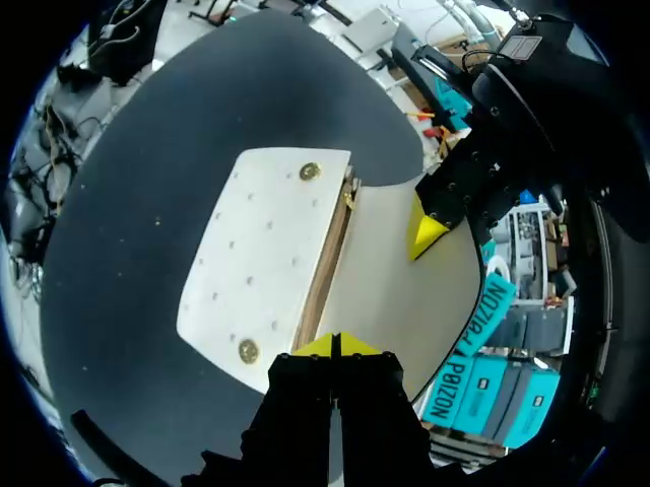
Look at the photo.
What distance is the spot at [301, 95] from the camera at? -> Approximately 33.3cm.
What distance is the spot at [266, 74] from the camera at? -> Approximately 28.1cm.
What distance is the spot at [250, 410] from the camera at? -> Approximately 25.2cm.
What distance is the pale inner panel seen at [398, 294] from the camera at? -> Approximately 14.1cm.
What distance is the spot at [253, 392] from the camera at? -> Approximately 26.1cm.
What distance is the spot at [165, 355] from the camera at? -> Approximately 18.4cm.
